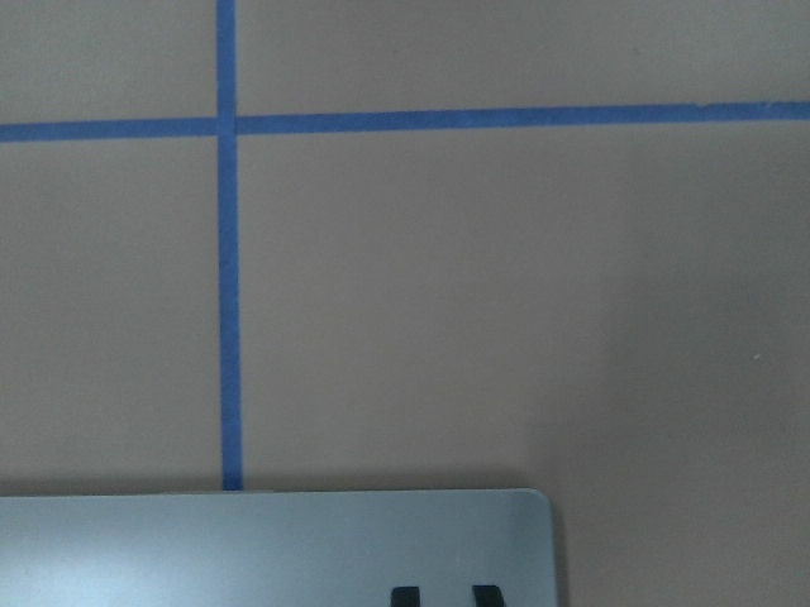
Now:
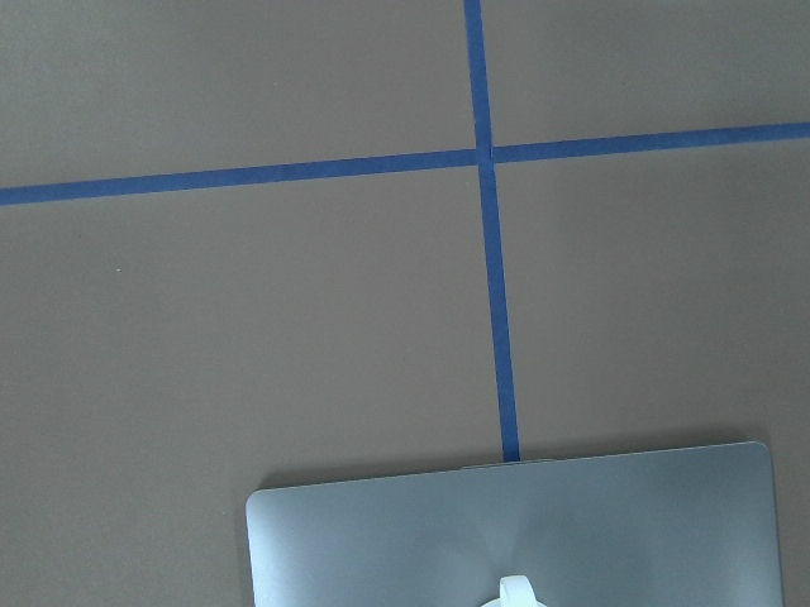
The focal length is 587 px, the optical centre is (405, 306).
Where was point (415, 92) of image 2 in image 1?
[153, 49]
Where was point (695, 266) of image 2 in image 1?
[467, 270]
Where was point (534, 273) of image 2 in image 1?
[275, 267]
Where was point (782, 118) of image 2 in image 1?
[586, 99]
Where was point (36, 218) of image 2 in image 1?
out of view
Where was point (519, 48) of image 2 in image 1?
[276, 3]
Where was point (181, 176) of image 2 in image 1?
out of view
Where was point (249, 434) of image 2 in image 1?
out of view
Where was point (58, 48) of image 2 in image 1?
out of view
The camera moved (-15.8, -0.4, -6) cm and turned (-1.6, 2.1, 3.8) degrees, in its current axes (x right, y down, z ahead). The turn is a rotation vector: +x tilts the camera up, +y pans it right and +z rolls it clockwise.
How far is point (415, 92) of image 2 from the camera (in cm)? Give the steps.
In image 1: (153, 49)
Lens distortion: small
With the camera's turn undone = (153, 49) rotated by (1.6, -2.1, -3.8) degrees = (106, 43)
Shift in x = 106 − 415 = -309 px
Pixels from centre = 106 − 405 = -299 px
Depth = (focal length × move right − pixels from centre × move ahead) ÷ shift = (587 × (-15.8) − (-299) × (-6)) ÷ (-309) = (-9274.6 − 1794) ÷ (-309) = -11068.6 ÷ (-309) = 35.8 cm
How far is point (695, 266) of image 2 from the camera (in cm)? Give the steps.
In image 1: (467, 270)
Lens distortion: small
With the camera's turn undone = (467, 270) rotated by (1.6, -2.1, -3.8) degrees = (442, 250)
Shift in x = 442 − 695 = -253 px
Pixels from centre = 442 − 405 = 37 px
Depth = (focal length × move right − pixels from centre × move ahead) ÷ shift = (587 × (-15.8) − 37 × (-6)) ÷ (-253) = (-9274.6 − (-222)) ÷ (-253) = -9052.6 ÷ (-253) = 35.8 cm
